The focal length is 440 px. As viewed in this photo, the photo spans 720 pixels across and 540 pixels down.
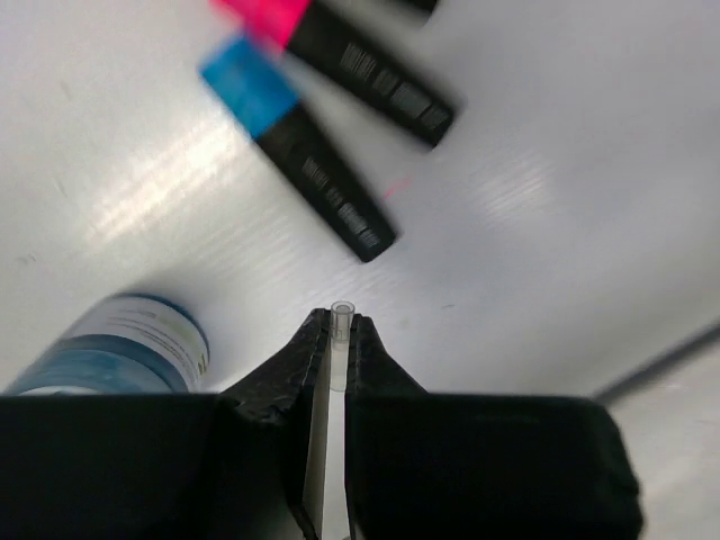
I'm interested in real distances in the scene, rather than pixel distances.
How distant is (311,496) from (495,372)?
18.3 cm

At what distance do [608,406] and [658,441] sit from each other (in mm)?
48

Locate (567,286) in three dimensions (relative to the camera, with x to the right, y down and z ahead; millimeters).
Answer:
(108, 6, 228)

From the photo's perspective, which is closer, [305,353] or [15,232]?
[305,353]

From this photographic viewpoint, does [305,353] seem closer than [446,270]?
Yes

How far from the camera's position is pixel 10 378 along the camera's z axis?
0.21 m

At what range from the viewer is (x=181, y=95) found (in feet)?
0.58

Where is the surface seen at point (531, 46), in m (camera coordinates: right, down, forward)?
(0.072, -0.095, 0.184)

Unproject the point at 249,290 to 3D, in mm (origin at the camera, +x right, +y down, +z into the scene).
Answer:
(-53, 8, 210)

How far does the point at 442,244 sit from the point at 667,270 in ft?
0.41

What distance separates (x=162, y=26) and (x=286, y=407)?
164mm

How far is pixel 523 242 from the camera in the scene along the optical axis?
21.6 cm

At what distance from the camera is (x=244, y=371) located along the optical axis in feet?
0.74

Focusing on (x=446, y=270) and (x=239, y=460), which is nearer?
(x=239, y=460)

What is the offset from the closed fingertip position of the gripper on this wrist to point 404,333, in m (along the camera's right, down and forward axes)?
(0.029, 0.014, 0.078)

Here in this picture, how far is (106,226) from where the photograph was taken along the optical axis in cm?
19.2

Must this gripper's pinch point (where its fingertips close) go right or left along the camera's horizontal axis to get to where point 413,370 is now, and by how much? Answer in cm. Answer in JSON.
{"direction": "right", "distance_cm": 3.5}

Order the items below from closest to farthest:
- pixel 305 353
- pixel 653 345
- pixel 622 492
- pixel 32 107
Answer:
1. pixel 622 492
2. pixel 305 353
3. pixel 32 107
4. pixel 653 345

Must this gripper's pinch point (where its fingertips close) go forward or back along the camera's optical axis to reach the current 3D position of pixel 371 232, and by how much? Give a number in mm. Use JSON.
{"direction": "forward", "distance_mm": 44}

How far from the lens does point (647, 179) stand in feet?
0.69

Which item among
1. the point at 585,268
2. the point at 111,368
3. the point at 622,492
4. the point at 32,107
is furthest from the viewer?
the point at 585,268

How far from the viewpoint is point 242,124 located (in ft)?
0.57

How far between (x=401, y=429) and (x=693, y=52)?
24.0cm

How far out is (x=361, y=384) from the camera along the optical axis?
8.4cm

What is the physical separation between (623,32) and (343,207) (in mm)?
140

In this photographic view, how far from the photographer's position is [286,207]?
0.20 metres

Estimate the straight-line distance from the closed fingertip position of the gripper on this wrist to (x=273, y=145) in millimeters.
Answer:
76
